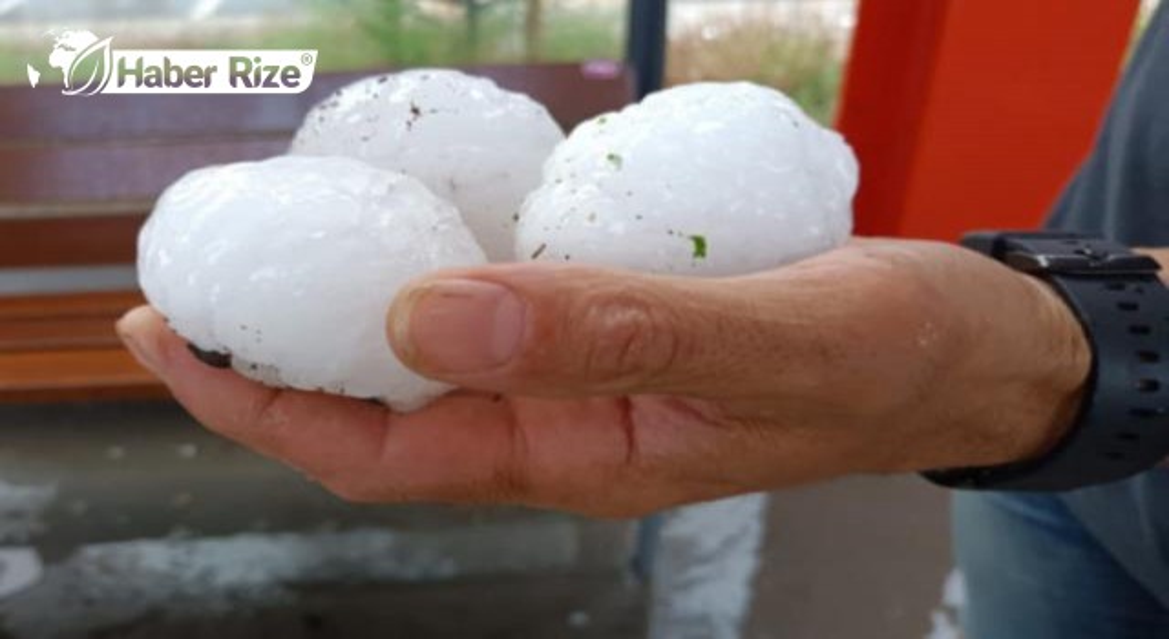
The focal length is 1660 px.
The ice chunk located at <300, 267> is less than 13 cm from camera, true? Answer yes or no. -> no
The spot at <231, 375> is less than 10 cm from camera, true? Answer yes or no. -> no
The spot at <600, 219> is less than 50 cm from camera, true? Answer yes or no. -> yes
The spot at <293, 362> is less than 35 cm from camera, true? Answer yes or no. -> yes
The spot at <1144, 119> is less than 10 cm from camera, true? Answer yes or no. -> no
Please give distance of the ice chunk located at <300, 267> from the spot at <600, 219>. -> approximately 4.7 cm
